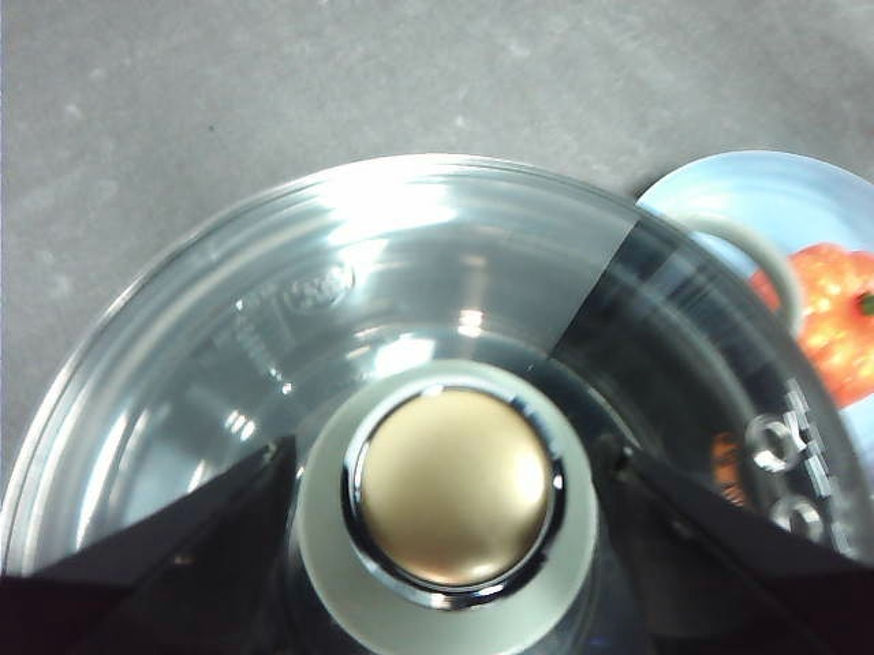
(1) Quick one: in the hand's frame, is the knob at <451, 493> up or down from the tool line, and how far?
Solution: Down by 4 millimetres.
